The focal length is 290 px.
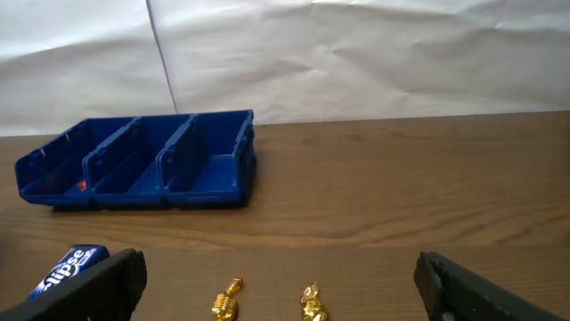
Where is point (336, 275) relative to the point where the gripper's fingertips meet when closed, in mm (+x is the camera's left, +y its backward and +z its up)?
(-52, -190, -80)

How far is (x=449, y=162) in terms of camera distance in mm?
447

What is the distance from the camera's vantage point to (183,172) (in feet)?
1.339

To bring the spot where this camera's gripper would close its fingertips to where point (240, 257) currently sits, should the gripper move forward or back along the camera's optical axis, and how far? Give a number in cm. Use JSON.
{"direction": "forward", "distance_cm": 21.7}

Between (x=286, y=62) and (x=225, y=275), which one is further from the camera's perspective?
(x=286, y=62)

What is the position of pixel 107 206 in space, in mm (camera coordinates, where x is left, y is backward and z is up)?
(241, -397, -59)

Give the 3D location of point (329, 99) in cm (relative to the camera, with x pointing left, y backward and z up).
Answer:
(-8.8, -56.6, 12.4)

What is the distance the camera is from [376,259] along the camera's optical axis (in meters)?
0.302

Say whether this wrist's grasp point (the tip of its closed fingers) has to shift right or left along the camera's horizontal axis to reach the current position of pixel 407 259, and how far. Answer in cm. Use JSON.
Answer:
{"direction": "right", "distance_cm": 12.7}

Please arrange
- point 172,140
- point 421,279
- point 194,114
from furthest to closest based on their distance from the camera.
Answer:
point 194,114 > point 172,140 > point 421,279

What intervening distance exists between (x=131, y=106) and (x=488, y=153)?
66.6cm

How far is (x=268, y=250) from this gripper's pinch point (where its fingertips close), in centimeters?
23.3

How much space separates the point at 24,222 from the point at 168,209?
198 millimetres

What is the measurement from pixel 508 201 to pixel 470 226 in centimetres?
7.9

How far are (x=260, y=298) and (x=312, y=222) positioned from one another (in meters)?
0.114

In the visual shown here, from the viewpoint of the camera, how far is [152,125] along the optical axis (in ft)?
1.578

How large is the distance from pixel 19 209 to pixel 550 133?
863 mm

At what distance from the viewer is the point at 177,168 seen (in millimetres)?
389

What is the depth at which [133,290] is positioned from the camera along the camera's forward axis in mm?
87

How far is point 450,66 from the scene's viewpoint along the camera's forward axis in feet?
1.765

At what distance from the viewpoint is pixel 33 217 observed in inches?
15.87

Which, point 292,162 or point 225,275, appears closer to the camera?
point 225,275

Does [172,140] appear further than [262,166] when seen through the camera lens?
No

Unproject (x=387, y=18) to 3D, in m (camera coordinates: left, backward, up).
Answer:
(-0.178, -0.494, 0.247)

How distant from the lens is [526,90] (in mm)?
560

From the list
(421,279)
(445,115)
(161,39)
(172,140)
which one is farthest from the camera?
(445,115)

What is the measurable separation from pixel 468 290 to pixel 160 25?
1.917ft
